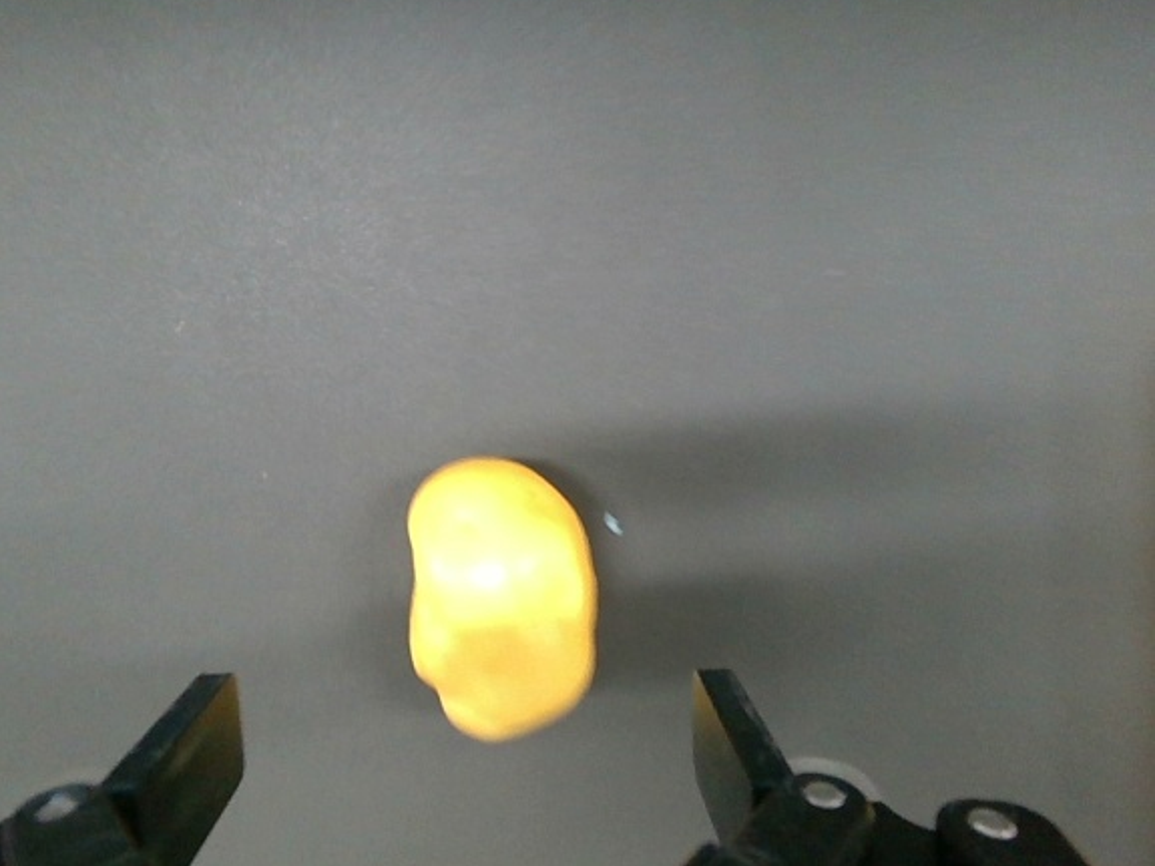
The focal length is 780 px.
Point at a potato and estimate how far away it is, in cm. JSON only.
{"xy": [501, 599], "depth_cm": 23.9}
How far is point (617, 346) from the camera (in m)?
0.279
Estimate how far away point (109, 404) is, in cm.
28.5
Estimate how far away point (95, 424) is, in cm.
28.6
